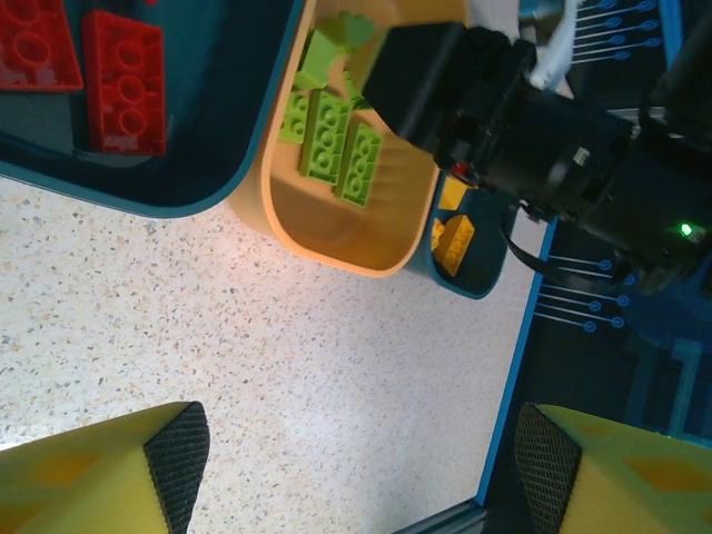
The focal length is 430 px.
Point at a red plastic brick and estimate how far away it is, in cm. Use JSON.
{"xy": [122, 47], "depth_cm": 21.0}
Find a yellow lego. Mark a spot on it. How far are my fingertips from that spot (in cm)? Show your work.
Where the fingertips would meet: at (361, 425), depth ≈ 9.3 cm
Yellow lego: at (456, 238), depth ≈ 48.2 cm
Forward = object depth - fingertip depth = 48.2 - 9.3 = 38.9 cm
Right of the fingertips ≈ 11.1 cm
Down from the fingertips ≈ -6.5 cm
Distance = sqrt(forward^2 + right^2 + down^2) = sqrt(38.9^2 + 11.1^2 + (-6.5)^2) = 41.0 cm
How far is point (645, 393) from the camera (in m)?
0.669
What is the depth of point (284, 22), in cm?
23.0
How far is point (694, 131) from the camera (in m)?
0.185
